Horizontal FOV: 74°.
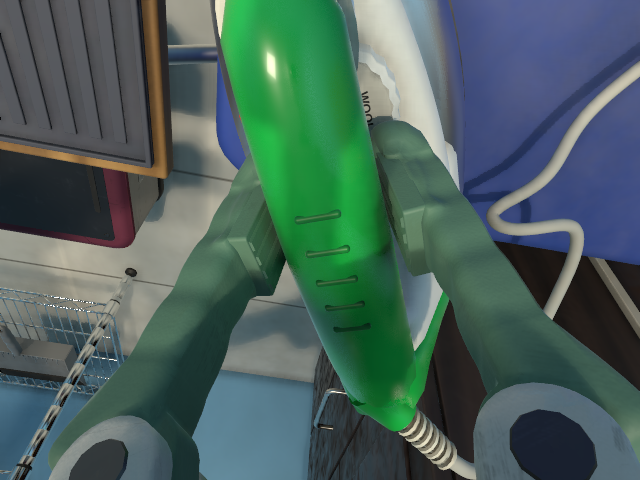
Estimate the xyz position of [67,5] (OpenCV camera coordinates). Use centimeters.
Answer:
(-13.5, -12.5, 22.5)

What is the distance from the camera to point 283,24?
0.08m

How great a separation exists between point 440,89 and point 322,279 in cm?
10.5

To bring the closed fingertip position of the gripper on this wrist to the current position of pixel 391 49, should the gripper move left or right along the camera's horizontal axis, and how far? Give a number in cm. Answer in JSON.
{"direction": "right", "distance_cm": 1.9}

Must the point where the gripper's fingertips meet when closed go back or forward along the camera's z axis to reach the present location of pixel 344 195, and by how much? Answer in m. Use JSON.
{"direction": "back", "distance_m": 0.040}

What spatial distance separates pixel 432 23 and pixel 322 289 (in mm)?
111

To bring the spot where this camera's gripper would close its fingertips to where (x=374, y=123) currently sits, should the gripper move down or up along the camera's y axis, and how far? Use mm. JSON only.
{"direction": "up", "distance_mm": 19}

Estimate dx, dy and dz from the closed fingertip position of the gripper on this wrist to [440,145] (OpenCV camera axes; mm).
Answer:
(43, -18, 35)

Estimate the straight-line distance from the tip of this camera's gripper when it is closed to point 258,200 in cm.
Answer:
3.1

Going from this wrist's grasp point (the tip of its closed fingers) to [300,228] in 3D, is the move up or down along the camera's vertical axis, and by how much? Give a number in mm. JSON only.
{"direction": "down", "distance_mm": 17}

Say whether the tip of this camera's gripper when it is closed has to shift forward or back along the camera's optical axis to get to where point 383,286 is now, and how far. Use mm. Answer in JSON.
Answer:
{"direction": "back", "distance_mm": 20}

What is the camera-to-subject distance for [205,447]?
1285mm

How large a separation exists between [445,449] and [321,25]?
17.1 centimetres

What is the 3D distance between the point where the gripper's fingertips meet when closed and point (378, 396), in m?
0.08

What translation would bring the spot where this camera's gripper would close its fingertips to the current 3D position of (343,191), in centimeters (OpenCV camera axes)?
(0.0, 0.9, -4.1)

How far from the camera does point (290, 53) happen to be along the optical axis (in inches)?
3.14

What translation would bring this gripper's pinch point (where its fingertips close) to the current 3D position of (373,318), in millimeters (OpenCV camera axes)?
(10, 42, -15)

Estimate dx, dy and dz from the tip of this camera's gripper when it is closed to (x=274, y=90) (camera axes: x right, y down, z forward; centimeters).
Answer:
(-1.4, -0.9, -5.2)

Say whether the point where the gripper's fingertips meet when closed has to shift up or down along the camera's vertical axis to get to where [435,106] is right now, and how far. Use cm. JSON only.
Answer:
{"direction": "up", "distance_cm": 3.1}

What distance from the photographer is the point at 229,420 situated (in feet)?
4.46
